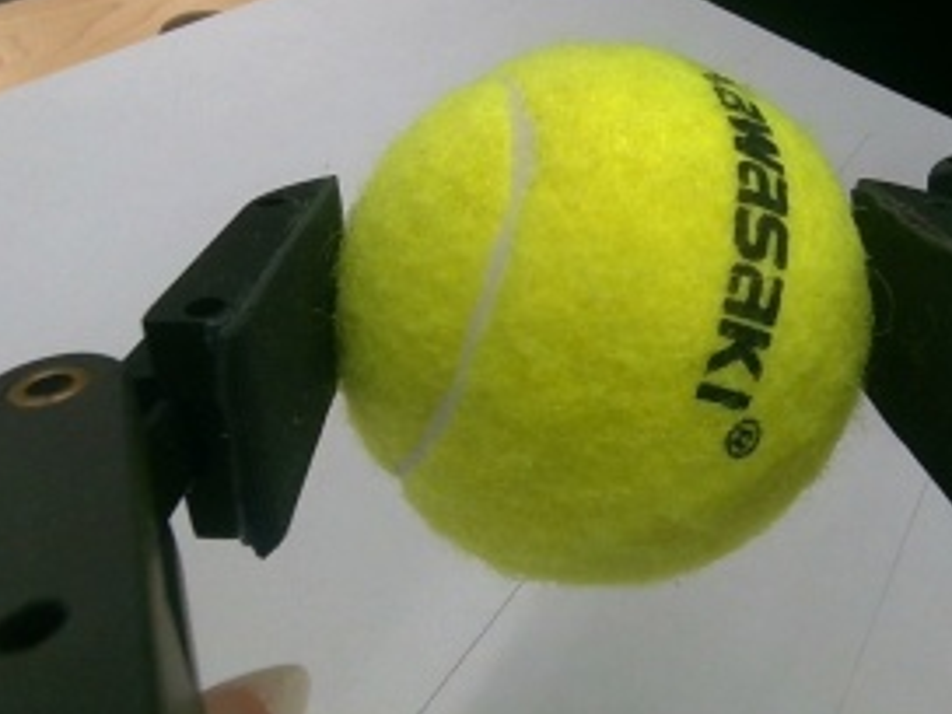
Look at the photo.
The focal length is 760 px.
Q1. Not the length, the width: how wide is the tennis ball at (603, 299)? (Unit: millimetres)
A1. About 56 millimetres

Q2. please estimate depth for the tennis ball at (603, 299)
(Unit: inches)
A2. About 2.6 inches

